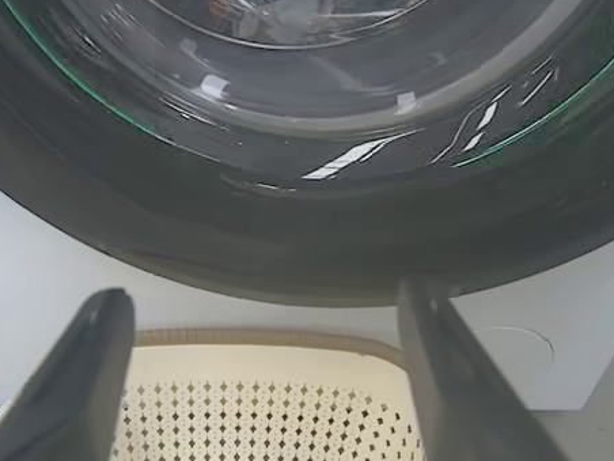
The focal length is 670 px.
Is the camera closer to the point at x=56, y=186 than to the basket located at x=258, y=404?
yes

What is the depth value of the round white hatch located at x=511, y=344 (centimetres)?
The camera is separated from the round white hatch located at x=511, y=344 by 50.4cm.

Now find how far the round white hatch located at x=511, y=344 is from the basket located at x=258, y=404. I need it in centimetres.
The distance from the basket located at x=258, y=404 to the round white hatch located at x=511, y=344 is 19.2cm.

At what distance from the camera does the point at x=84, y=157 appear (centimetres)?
The estimated depth of the point at x=84, y=157 from the camera is 34.4cm.

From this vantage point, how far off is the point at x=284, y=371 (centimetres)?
Measured from the camera, the point at x=284, y=371 is 47.6cm away.

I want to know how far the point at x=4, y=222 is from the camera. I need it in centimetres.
The depth at the point at x=4, y=222 is 40.4cm.

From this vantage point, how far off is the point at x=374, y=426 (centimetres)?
The range from the camera to the point at x=374, y=426 is 49.1cm.

